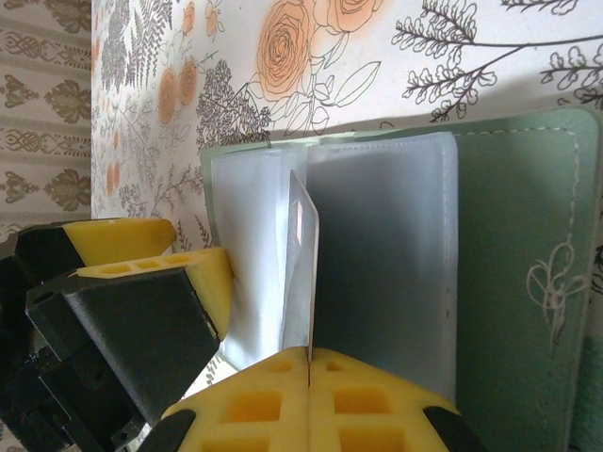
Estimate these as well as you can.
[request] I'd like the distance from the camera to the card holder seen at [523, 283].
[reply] Roughly 7.5 centimetres.
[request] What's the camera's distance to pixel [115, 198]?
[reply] Roughly 40.3 centimetres.
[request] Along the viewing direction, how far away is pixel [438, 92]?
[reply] Roughly 9.2 centimetres.
